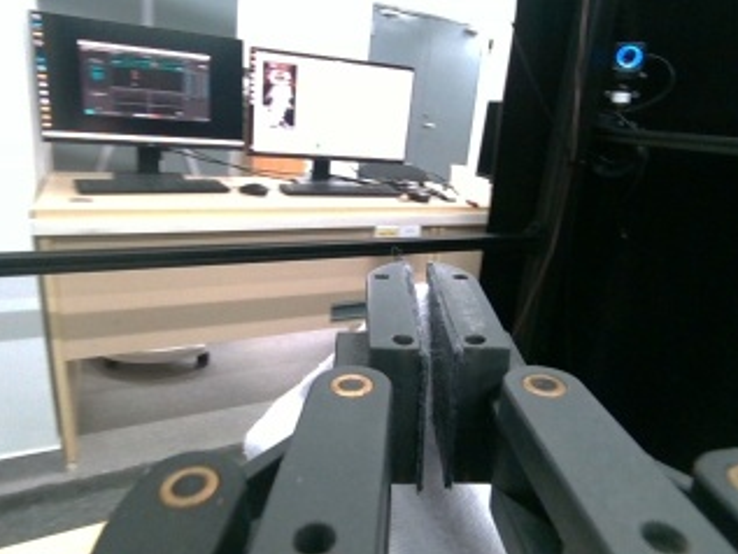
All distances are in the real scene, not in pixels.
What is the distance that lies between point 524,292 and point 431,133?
408.1 cm

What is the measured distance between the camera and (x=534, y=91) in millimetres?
1427

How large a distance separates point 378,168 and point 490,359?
2.293 meters

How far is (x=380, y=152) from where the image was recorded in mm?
1982

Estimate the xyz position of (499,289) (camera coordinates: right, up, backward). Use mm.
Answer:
(438, -43, -1704)

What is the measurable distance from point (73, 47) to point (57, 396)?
1.007 metres

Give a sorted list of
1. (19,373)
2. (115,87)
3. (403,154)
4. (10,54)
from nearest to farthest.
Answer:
1. (10,54)
2. (19,373)
3. (115,87)
4. (403,154)

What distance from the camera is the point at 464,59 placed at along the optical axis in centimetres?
529.2

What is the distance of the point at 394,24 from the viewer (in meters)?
4.862

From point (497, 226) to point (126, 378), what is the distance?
1.458m

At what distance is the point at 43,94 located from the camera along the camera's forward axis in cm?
146.9

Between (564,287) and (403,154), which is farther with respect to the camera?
(403,154)

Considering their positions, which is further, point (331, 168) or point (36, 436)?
point (331, 168)

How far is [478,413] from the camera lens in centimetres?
8.1

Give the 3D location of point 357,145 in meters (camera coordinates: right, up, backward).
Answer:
(-0.044, 0.503, -1.934)

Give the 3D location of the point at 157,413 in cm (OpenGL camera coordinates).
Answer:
(-72.0, -46.3, -170.6)

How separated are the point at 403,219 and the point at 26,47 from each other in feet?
3.627

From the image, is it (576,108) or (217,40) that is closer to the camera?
(576,108)

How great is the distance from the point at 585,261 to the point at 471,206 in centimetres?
44.2

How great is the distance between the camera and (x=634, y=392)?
5.028 feet

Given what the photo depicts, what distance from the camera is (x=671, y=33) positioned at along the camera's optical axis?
4.370 feet

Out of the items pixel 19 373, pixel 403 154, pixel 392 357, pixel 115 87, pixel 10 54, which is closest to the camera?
pixel 392 357

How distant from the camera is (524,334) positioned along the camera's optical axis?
163.6 centimetres
